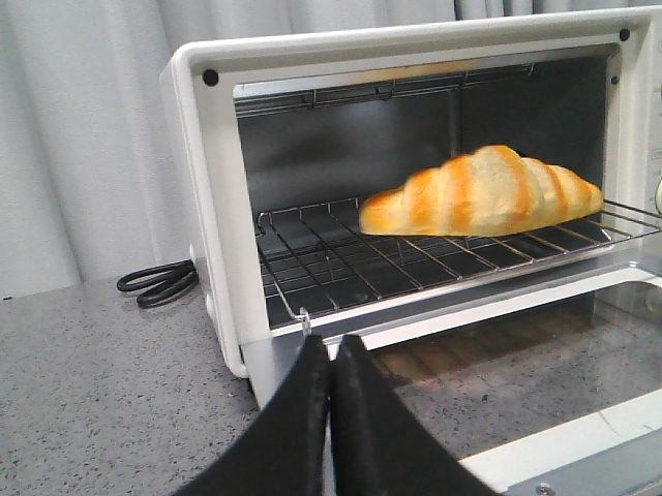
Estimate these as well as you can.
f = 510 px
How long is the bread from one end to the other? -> 5.4 inches
